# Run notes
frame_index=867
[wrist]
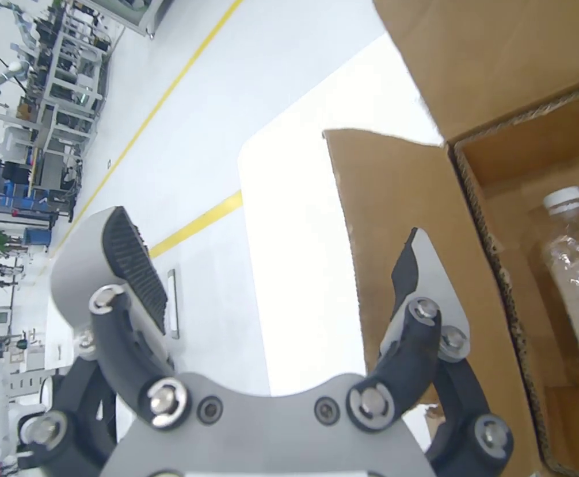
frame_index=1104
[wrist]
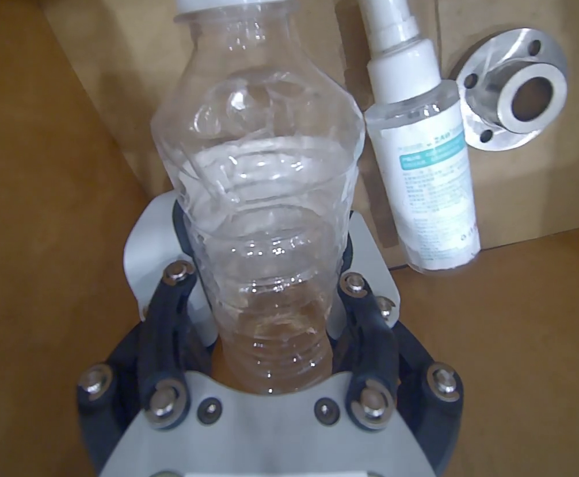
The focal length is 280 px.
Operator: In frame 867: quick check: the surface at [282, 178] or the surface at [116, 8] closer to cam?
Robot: the surface at [282, 178]
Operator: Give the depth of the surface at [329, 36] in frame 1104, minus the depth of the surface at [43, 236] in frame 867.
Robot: -4.54 metres
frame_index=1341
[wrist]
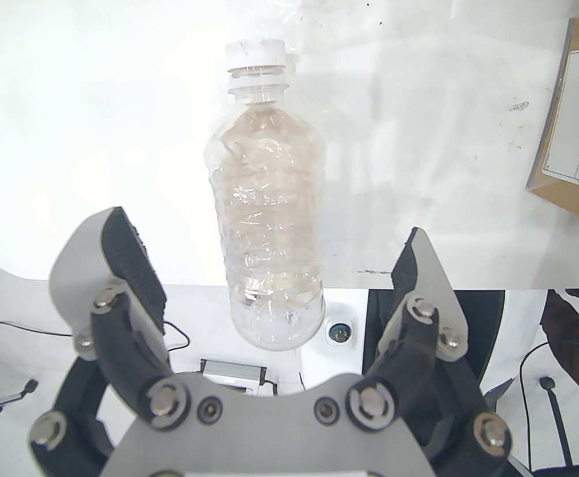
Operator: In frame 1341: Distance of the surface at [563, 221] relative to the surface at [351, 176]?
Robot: roughly 0.18 metres
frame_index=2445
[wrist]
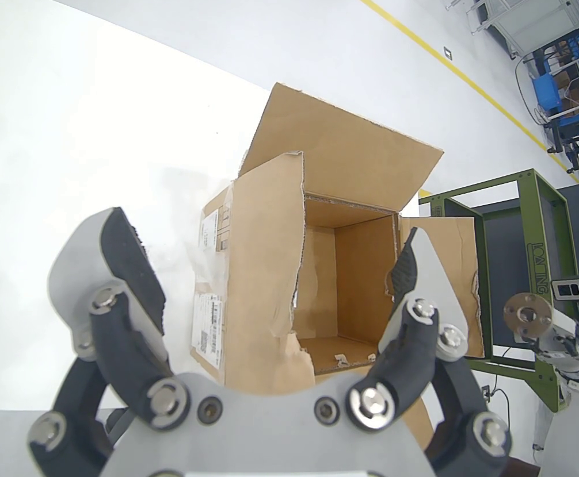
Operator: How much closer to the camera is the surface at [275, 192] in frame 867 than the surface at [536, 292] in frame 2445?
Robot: 0.27 metres
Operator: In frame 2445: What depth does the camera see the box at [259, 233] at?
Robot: roughly 0.27 metres
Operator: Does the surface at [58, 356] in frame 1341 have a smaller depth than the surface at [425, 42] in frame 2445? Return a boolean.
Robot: true
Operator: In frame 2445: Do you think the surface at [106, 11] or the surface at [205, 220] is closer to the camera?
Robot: the surface at [205, 220]
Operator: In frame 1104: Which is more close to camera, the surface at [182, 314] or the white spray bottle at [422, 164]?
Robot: the surface at [182, 314]
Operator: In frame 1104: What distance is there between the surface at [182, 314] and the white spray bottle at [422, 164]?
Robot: roughly 0.10 metres
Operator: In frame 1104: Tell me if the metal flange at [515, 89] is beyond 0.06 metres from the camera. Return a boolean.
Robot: true
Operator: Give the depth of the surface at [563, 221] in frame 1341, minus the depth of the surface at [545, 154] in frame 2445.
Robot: -3.33 metres
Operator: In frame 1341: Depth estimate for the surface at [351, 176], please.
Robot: roughly 0.19 metres
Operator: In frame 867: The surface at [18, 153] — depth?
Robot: roughly 3.69 metres
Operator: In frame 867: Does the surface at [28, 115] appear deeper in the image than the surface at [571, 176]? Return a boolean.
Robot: true
